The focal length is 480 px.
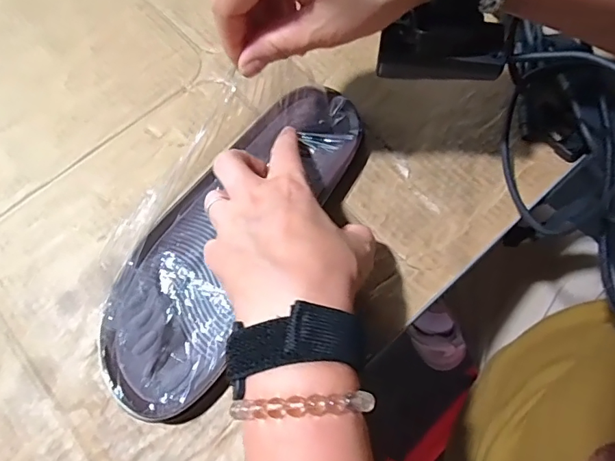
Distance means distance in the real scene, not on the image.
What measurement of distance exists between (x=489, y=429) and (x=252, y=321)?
24.3cm

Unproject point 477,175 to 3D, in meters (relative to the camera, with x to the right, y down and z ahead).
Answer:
(0.126, -0.041, 0.355)

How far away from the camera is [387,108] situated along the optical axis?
1.230ft

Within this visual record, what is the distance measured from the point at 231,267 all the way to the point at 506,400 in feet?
0.814

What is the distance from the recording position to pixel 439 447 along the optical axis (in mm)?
810

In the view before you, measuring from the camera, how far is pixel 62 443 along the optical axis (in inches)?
11.97

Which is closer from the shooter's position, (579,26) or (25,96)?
(579,26)

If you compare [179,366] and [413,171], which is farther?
[413,171]

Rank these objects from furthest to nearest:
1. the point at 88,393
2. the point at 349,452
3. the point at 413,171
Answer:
the point at 413,171
the point at 88,393
the point at 349,452

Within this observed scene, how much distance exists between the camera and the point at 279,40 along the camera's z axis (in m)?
0.254

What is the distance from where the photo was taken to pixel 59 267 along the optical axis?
339 mm

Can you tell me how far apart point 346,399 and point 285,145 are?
0.175m

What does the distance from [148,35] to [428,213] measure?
28.4 cm

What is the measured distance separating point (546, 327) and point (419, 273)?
13.9 centimetres

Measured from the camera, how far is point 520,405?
346 mm

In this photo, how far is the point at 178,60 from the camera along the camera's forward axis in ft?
1.312

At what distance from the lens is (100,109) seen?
1.267 ft

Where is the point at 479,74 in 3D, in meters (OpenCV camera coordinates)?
(0.098, -0.089, 0.272)

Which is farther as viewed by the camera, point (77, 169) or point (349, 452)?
point (77, 169)

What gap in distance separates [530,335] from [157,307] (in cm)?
29.9

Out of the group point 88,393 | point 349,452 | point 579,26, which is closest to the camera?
point 349,452

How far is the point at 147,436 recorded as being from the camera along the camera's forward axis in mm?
304

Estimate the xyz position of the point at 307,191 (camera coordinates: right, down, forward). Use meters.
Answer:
(0.000, -0.023, 0.279)
